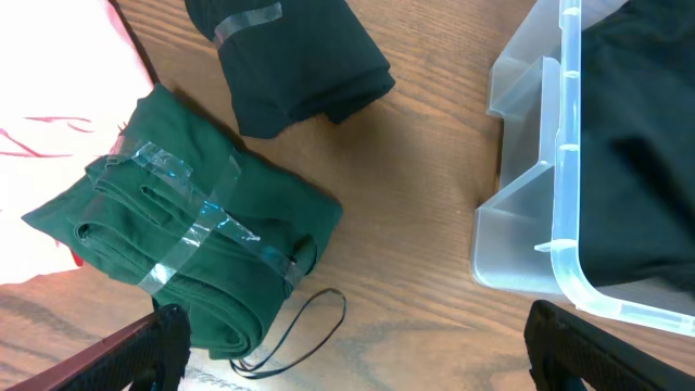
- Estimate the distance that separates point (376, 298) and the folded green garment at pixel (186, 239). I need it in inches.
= 6.0
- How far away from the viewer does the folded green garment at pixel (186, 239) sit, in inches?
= 9.1
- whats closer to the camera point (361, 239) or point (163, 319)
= point (163, 319)
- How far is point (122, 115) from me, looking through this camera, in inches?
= 10.3
